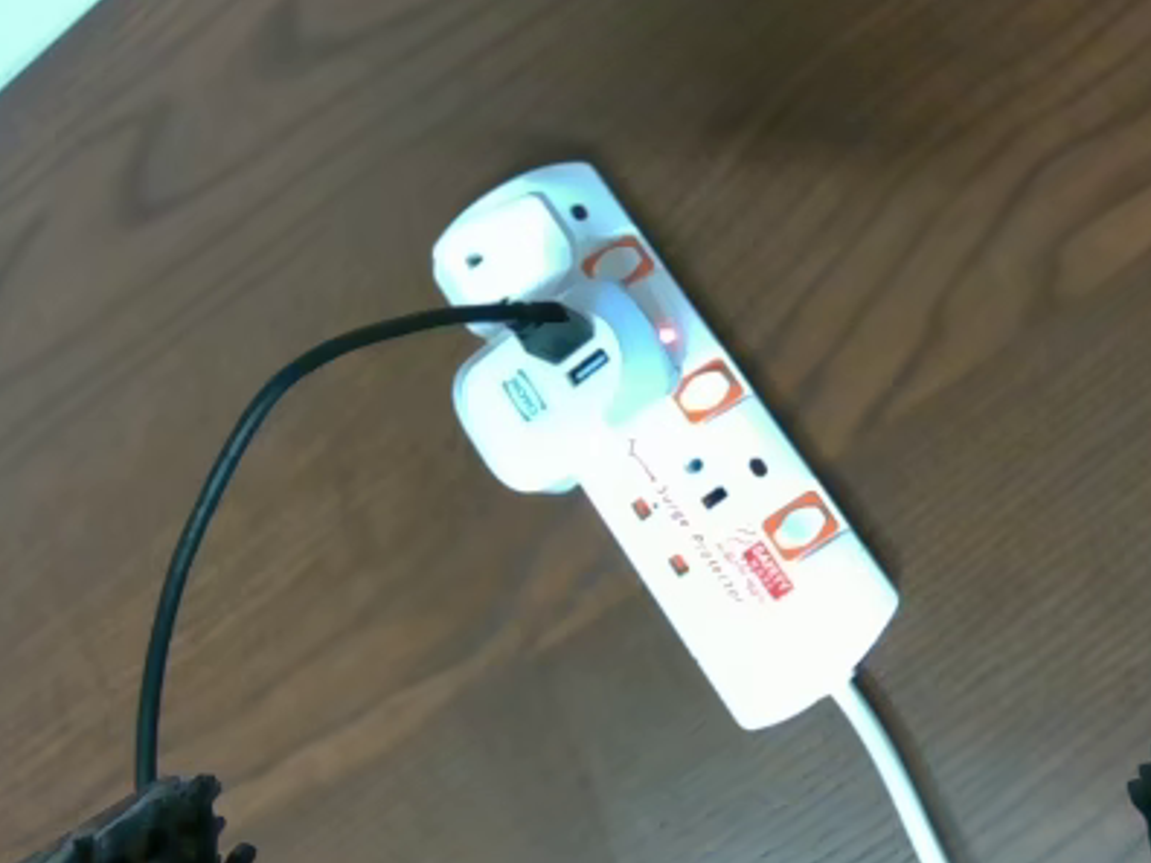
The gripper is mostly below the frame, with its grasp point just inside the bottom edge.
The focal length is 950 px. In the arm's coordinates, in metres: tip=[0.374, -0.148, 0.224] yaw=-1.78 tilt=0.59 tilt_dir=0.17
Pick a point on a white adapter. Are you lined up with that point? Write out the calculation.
White adapter: at (637, 419)
Going straight down, the gripper lands at: (813, 673)
Offset right in the image ≈ -0.055 m
Offset up in the image ≈ 0.082 m
Image right, in the arm's axes = (cos(yaw), sin(yaw)) = (cos(-1.78), sin(-1.78)) = (-0.208, -0.978)
Image up, in the arm's axes = (-sin(yaw), cos(yaw)) = (0.978, -0.208)
Move = offset right * image right + offset up * image up = -0.055 * (-0.208, -0.978) + 0.082 * (0.978, -0.208) = (0.092, 0.037) m
Goal = tip + move = (0.374, -0.148) + (0.092, 0.037) = (0.466, -0.111) m
Distance to move = sqrt(0.092^2 + 0.037^2) = 0.099 m
Lined up (within 0.02 m)? 0.099 >= 0.02, so no
